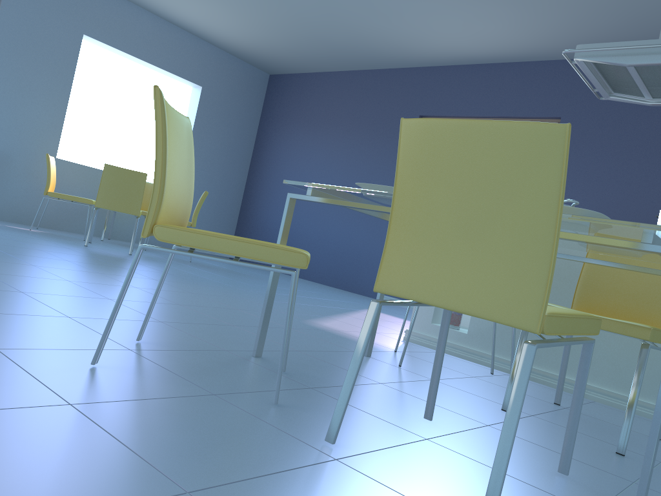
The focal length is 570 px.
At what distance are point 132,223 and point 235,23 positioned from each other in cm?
245

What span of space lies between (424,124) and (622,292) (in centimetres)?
134

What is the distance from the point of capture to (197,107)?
22.5 feet

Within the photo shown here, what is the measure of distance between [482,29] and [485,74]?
2.53 feet

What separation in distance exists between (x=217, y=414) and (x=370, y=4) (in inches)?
172

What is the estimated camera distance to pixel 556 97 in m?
5.08

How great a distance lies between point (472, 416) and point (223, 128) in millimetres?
6064

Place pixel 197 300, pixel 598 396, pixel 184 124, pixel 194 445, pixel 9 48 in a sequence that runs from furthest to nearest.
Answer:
pixel 9 48
pixel 197 300
pixel 598 396
pixel 184 124
pixel 194 445

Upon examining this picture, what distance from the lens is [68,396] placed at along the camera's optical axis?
1.14m

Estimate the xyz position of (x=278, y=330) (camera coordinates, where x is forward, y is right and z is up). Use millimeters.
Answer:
(2551, -232, -367)

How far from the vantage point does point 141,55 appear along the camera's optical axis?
20.4ft

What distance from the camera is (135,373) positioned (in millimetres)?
1403

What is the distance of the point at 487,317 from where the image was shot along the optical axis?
41.7 inches

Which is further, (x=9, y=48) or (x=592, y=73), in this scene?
(x=9, y=48)

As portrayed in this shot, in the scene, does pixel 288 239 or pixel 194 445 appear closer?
pixel 194 445

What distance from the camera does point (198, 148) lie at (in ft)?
22.8

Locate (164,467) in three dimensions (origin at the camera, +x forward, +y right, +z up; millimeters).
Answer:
(921, -266, -352)

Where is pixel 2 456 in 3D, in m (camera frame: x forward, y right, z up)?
(0.84, -0.48, -0.30)

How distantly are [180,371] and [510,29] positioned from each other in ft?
14.1

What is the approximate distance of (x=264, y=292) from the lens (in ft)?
13.6

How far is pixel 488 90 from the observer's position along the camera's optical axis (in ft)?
18.1

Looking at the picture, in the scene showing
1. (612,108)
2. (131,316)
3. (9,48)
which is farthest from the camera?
(9,48)

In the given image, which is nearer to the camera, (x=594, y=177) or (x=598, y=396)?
(x=598, y=396)
